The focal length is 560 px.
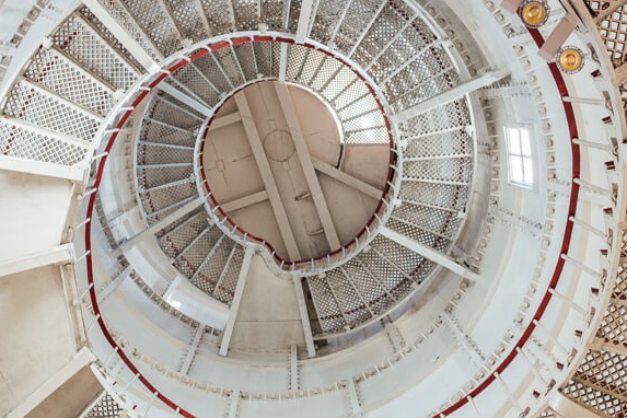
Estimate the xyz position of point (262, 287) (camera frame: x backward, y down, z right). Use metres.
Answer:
(-13.29, 1.87, -1.21)

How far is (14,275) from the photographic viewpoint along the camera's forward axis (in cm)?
817

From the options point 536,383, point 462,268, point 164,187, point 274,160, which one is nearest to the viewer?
point 536,383

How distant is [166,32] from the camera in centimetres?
878

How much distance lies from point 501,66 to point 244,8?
4222 mm

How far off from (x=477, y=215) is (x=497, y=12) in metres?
5.20

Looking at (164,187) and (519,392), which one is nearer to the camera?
(519,392)

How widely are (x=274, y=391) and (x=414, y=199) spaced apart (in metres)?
5.19

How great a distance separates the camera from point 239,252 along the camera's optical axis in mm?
14199

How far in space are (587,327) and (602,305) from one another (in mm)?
412

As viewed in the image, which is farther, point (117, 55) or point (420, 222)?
point (420, 222)

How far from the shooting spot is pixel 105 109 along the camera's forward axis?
27.9ft

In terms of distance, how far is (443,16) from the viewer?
30.1ft

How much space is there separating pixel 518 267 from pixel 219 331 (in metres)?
6.95

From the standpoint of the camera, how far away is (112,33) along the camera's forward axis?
8.21 meters

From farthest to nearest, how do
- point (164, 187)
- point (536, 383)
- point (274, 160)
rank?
1. point (274, 160)
2. point (164, 187)
3. point (536, 383)

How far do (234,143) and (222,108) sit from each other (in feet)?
3.23

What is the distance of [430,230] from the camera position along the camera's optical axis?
12.5 meters

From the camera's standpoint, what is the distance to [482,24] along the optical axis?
8.63 metres

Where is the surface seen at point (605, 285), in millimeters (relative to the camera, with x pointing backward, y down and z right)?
(-6159, 857, 3282)

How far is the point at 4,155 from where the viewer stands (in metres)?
7.66

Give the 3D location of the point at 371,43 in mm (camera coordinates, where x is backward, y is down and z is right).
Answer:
(-10124, -2942, 1043)

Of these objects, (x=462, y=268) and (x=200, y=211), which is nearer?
(x=462, y=268)
